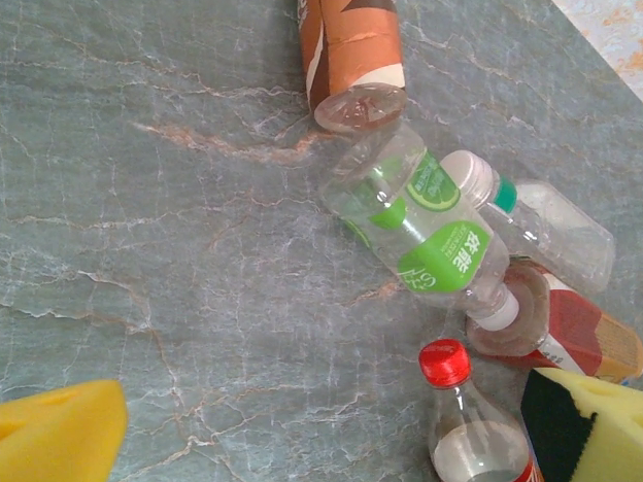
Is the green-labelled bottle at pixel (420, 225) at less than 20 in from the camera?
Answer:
yes
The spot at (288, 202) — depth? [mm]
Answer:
~247 mm
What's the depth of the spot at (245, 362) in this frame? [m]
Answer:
~0.228 m
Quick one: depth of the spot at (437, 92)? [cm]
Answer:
~31.7 cm
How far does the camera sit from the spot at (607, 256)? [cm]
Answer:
~31.7 cm
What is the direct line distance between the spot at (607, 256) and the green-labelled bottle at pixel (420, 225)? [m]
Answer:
~0.193 m
